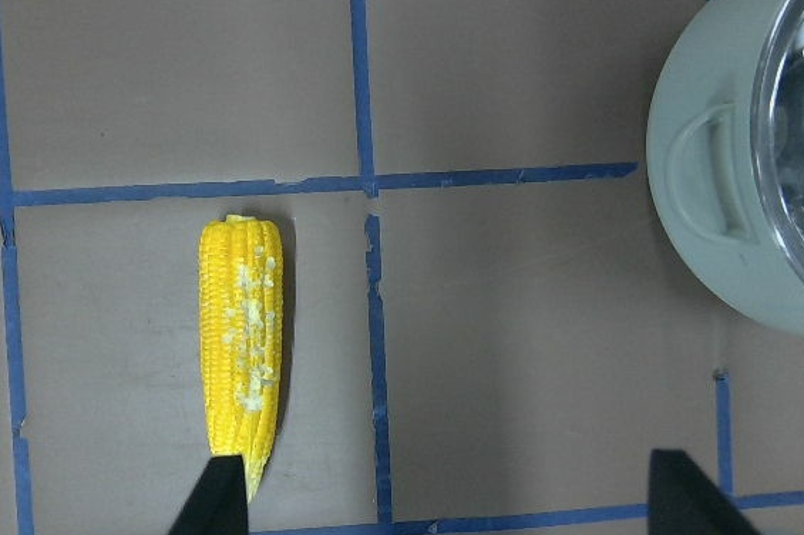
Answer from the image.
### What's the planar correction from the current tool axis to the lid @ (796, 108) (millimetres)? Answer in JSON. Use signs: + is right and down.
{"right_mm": 232, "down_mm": -104}

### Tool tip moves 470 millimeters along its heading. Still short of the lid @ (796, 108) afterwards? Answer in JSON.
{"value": false}

